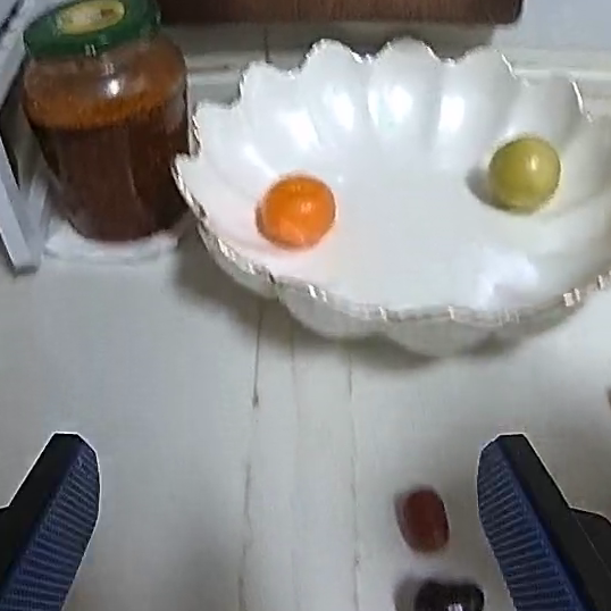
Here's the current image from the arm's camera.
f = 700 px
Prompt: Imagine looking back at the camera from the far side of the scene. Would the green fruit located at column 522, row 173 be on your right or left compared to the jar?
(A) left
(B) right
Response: A

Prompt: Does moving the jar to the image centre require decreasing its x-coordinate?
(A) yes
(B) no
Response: B

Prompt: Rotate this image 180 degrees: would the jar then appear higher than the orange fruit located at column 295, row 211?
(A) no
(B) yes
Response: A

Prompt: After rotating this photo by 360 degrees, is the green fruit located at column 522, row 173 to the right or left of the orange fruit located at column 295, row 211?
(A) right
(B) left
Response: A

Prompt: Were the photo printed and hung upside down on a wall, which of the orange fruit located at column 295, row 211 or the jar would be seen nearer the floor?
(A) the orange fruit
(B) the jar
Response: B

